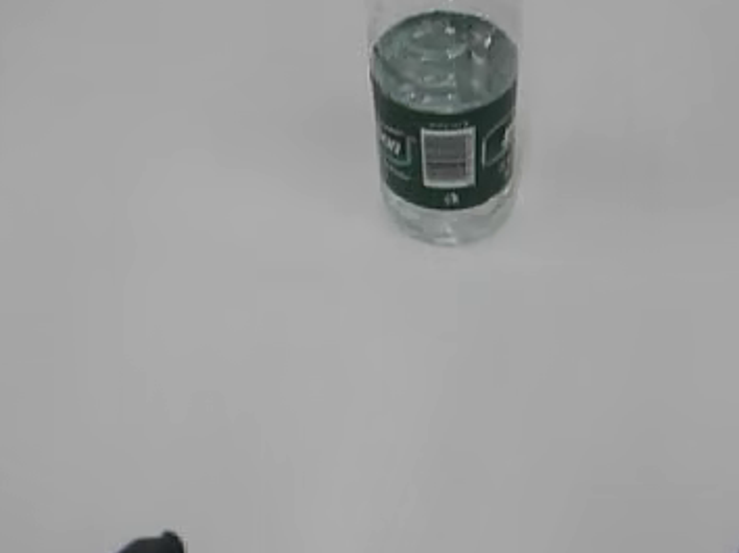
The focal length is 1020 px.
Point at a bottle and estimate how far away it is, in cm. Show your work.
Pixel: (443, 1)
Opposite edges: (372, 68), (518, 68)
Size in the image = 518 - 372 = 146 px
Real size ~ 5.5 cm
Distance from the camera = focal length * real size / size in the image = 1020 * 5.5 / 146 = 38.4 cm
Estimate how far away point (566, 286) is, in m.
0.440
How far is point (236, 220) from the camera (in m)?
0.463
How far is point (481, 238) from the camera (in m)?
0.454
